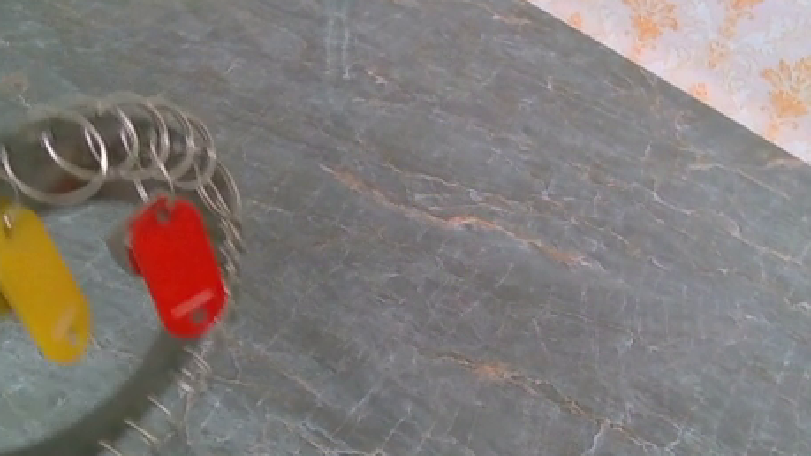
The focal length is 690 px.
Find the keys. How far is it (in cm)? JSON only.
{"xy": [177, 266], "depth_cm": 20.6}
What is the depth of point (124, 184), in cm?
19.0
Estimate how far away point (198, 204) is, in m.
0.216
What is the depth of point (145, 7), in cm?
55.5
